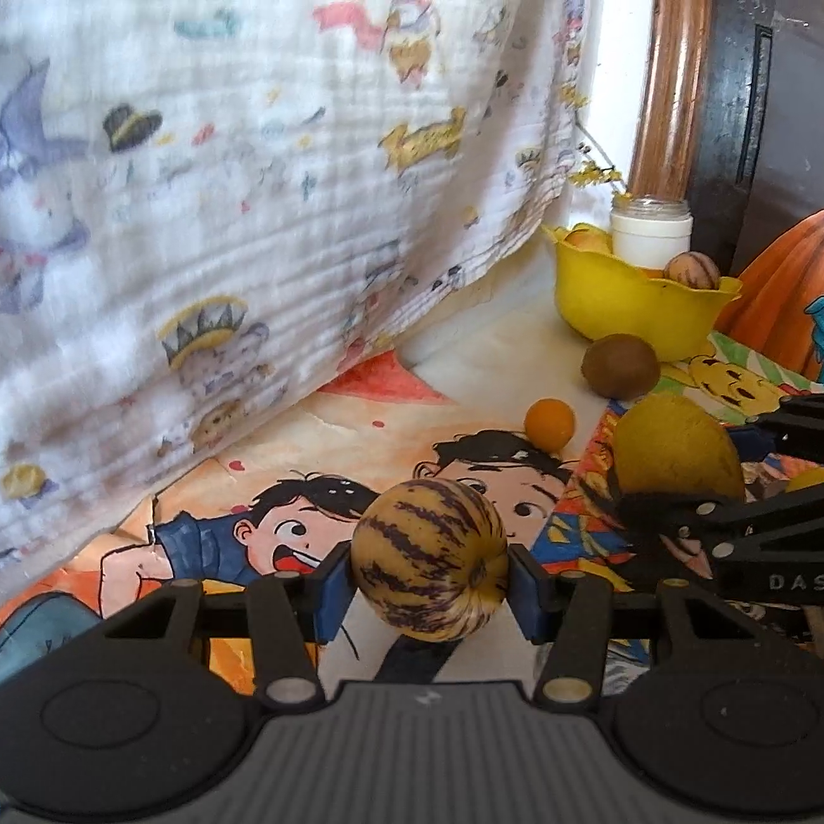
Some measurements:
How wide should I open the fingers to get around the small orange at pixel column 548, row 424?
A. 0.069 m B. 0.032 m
B
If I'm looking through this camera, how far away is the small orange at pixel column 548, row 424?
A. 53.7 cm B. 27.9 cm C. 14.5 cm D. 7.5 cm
B
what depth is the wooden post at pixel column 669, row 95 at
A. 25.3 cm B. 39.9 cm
B
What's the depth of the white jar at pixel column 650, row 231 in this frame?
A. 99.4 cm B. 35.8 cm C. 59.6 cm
B
